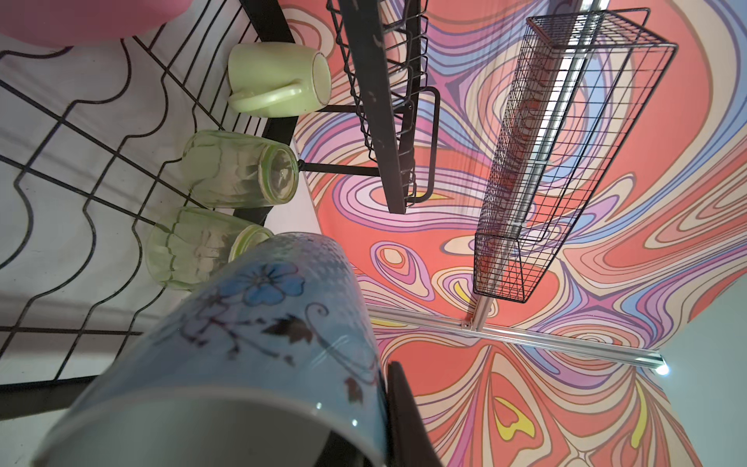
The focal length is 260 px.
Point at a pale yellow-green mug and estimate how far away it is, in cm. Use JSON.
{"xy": [278, 73], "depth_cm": 29.9}
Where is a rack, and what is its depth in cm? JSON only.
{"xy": [546, 183], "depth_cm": 50.0}
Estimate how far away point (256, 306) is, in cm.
6.9
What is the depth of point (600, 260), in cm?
60.9
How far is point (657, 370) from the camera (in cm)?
73.8
